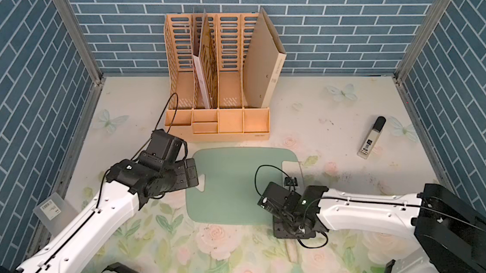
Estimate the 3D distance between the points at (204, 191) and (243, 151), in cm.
18.2
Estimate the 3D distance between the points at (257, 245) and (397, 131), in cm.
61.3
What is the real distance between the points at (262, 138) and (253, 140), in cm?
3.2
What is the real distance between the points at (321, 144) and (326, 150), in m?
0.03
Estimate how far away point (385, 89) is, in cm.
121.4
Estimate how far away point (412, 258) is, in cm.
58.3
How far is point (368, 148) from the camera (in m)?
0.99
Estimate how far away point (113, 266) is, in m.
0.67
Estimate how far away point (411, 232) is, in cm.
47.1
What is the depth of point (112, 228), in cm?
50.6
